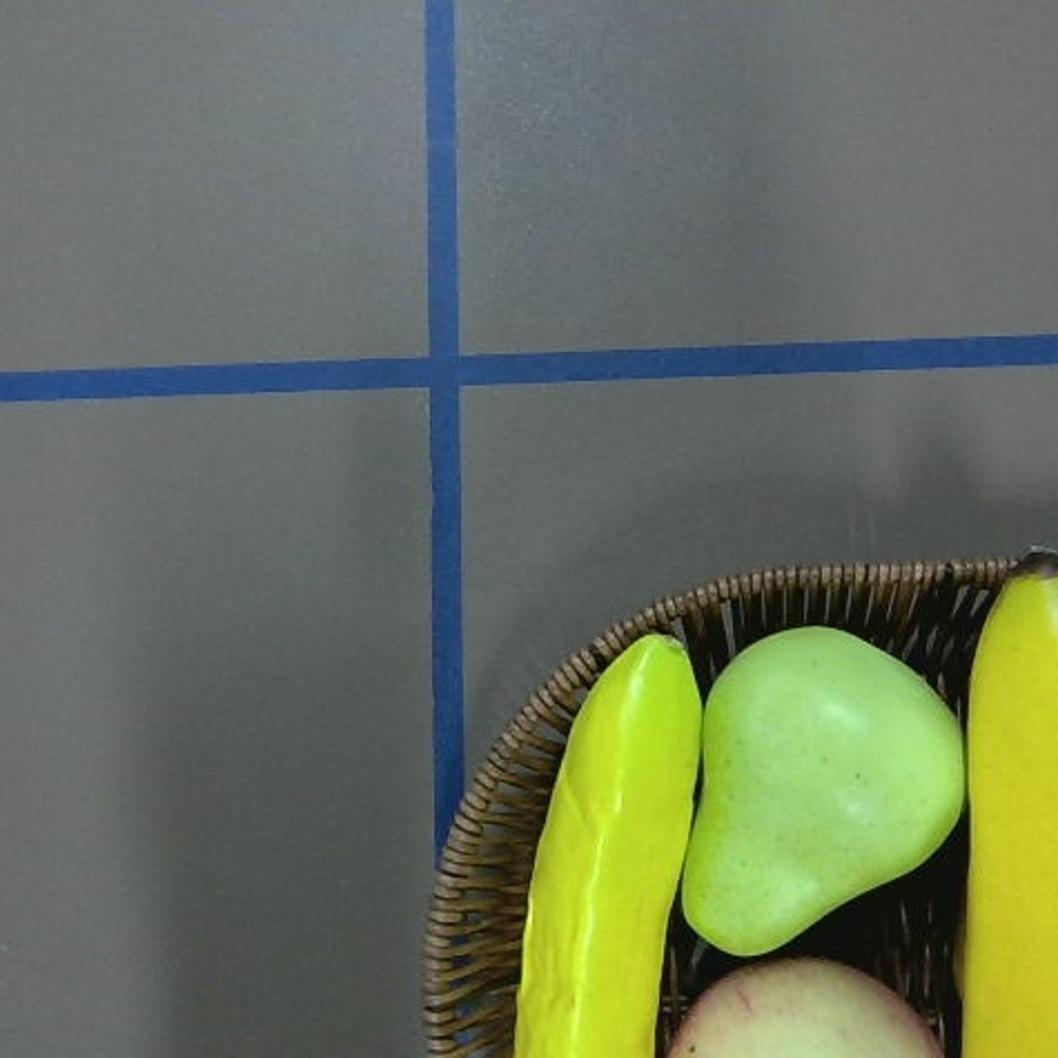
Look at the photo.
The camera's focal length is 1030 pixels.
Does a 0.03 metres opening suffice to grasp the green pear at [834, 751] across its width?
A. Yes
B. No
B
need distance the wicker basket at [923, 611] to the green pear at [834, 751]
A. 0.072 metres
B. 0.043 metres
A
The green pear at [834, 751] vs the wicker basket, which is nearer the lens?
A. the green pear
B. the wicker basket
A
